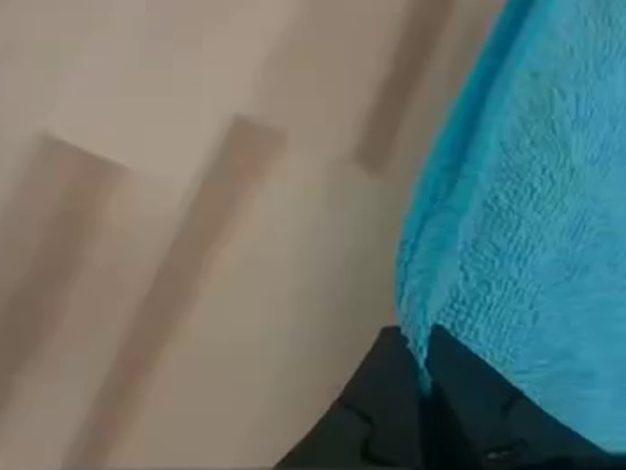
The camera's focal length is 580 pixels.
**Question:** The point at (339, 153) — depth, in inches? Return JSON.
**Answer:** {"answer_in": 6}

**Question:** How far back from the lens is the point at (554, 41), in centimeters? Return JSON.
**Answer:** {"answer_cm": 15}

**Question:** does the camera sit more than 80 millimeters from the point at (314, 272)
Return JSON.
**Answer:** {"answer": true}

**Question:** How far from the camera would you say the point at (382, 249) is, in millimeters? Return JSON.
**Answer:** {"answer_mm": 153}

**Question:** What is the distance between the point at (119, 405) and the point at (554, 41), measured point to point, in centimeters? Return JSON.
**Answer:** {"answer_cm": 15}

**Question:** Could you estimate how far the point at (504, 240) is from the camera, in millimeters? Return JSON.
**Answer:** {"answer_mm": 143}

